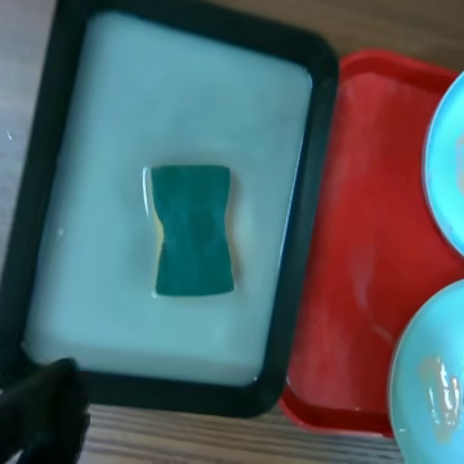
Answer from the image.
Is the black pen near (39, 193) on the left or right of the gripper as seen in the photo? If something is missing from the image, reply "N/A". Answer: N/A
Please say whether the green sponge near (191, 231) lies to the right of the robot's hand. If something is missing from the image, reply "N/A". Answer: no
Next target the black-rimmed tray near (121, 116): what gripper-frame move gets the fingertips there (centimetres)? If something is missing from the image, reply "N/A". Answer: 11.0 cm to the left / 1.6 cm up / 23.2 cm forward
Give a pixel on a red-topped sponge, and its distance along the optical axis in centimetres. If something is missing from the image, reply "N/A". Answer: N/A
